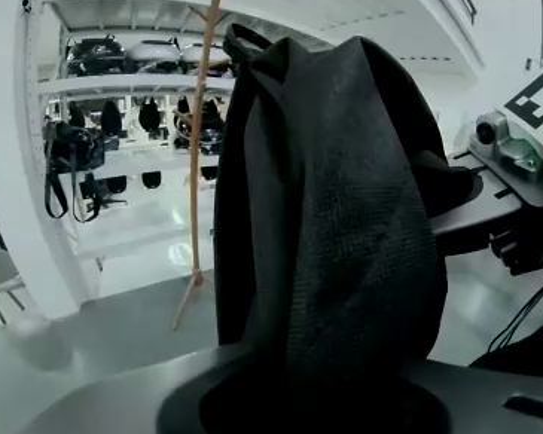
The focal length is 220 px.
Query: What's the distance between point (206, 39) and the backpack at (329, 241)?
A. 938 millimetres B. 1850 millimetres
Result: A
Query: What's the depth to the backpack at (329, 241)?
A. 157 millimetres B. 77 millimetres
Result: B
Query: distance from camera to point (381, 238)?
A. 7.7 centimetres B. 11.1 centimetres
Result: A
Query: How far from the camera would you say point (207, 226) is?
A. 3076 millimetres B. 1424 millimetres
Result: B
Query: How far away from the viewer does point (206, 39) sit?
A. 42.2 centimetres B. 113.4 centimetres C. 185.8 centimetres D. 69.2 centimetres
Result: D
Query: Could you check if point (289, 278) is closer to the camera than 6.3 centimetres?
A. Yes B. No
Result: B
